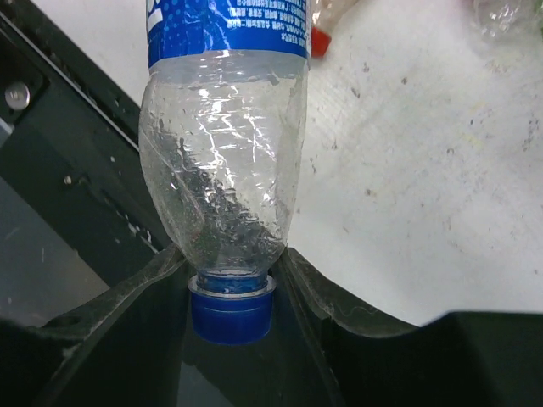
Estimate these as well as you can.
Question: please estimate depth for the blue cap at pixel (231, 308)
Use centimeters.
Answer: 11.6 centimeters.

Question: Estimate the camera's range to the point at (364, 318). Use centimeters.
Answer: 7.4 centimeters.

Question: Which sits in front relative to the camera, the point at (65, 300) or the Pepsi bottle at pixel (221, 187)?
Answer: The Pepsi bottle at pixel (221, 187).

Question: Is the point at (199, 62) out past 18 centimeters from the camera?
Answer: No.

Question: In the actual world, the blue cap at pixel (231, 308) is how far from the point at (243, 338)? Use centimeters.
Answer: 1.2 centimeters.

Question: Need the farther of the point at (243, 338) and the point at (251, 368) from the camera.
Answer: The point at (251, 368).

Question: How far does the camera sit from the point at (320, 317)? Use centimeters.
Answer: 7.4 centimeters.

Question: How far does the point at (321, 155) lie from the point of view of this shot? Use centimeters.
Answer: 36.6 centimeters.

